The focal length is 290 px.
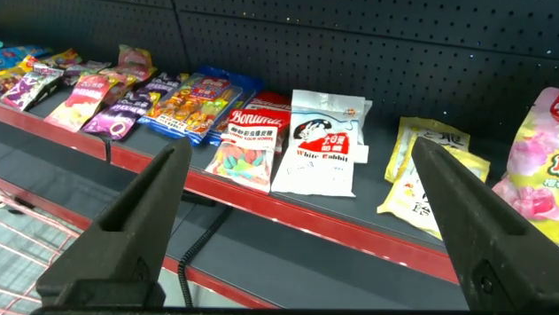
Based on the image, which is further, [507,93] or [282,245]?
[282,245]

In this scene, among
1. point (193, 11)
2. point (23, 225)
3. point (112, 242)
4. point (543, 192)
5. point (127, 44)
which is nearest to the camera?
point (112, 242)

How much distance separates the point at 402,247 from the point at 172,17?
690 millimetres

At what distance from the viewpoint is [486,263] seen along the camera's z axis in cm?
8.0

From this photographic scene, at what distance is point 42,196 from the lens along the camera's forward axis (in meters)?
1.02

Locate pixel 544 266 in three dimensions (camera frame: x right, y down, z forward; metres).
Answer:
(0.062, 0.026, 0.069)

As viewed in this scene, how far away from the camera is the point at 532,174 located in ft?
1.27

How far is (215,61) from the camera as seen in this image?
72.4 cm

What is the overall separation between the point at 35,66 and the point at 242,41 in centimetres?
57.3

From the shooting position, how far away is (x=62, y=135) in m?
0.65

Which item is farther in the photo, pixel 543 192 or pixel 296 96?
pixel 296 96

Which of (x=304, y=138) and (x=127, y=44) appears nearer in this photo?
(x=304, y=138)

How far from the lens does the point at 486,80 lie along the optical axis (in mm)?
523

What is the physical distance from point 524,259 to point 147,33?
0.87m

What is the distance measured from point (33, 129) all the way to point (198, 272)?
0.55 m

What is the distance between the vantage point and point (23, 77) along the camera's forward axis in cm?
73.3

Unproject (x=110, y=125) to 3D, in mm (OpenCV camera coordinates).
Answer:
(-360, -68, 616)

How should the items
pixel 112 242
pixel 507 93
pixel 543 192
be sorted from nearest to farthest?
1. pixel 112 242
2. pixel 543 192
3. pixel 507 93

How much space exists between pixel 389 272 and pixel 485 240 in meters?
0.81

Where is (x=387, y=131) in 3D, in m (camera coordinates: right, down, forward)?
(0.226, -0.053, 0.609)

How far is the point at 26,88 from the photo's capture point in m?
0.71

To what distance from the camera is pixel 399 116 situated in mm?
632

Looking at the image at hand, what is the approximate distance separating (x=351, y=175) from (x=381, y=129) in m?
0.17
